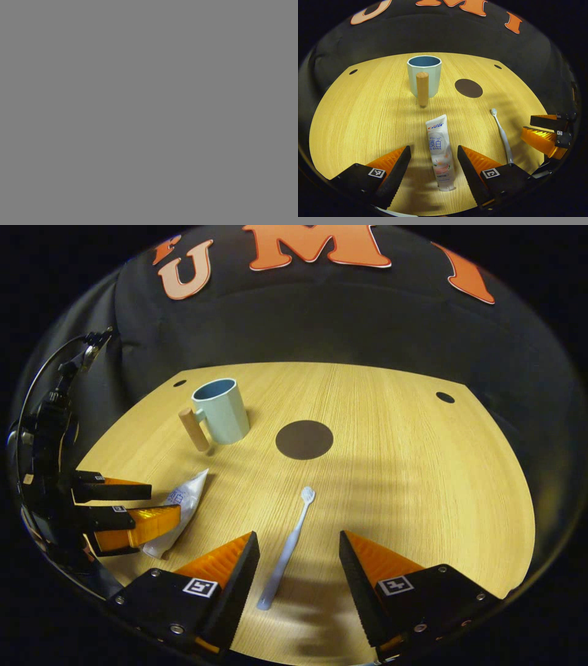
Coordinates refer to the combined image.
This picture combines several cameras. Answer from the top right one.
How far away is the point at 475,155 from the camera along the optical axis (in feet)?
0.359

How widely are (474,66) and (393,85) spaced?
35.7cm

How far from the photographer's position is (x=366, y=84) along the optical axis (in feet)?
0.833

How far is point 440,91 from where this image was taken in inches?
10.31

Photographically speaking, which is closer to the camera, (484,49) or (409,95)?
(409,95)

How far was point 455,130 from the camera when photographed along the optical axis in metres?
0.197

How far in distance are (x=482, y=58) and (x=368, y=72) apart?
0.646 meters

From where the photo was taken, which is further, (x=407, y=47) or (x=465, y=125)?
(x=407, y=47)

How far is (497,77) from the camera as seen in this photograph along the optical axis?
0.377 meters

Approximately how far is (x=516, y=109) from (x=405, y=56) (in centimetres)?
56.7

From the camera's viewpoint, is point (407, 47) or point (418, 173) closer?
point (418, 173)

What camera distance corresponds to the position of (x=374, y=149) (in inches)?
5.64

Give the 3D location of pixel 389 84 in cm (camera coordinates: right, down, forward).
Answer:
(-16.6, -8.8, 26.3)

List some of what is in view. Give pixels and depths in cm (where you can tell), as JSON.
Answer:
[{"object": "cup", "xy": [425, 75]}, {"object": "coaster", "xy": [468, 88], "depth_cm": 28.6}, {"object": "toothpaste tube", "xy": [439, 152]}]

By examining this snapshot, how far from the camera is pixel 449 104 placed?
23.9 centimetres

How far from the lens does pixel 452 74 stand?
1.069ft

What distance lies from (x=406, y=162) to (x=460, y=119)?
0.496ft

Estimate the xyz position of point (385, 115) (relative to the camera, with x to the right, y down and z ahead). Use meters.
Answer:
(-0.134, 0.018, 0.197)
